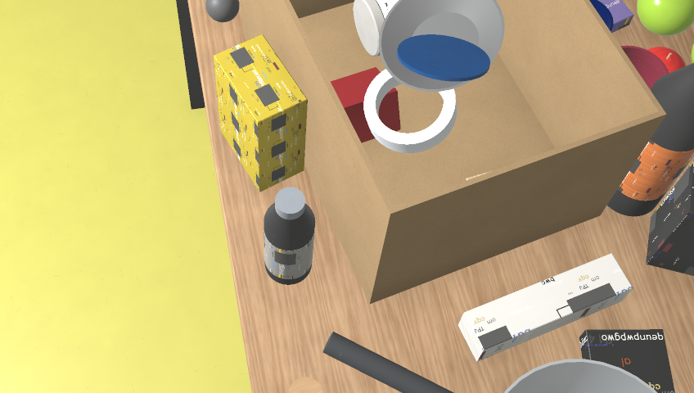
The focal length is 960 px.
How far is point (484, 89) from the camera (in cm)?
121.0
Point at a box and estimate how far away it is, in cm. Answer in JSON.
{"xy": [261, 111], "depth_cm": 99.6}
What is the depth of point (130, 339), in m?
1.920
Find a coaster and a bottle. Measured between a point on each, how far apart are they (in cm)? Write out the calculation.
Coaster: at (443, 57), depth ≈ 101.5 cm
Bottle: at (289, 237), depth ≈ 97.3 cm
Difference across the image ≈ 24.8 cm
Depth difference = 101.5 - 97.3 = 4.2 cm
Total distance = √(difference across the image² + depth difference²) = √(24.8² + 4.2²) = 25.2 cm
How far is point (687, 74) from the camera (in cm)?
95.3
